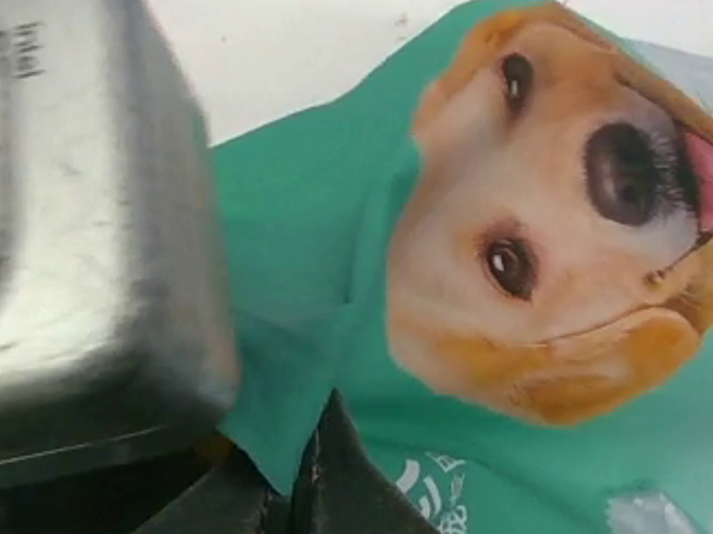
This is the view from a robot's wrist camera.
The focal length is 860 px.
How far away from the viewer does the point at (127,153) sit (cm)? 6.7 centimeters
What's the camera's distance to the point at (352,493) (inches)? 3.8 inches
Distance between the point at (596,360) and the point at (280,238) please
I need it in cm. 7.9 centimeters
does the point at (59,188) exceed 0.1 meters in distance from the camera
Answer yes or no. no
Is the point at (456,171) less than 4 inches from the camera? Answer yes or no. no
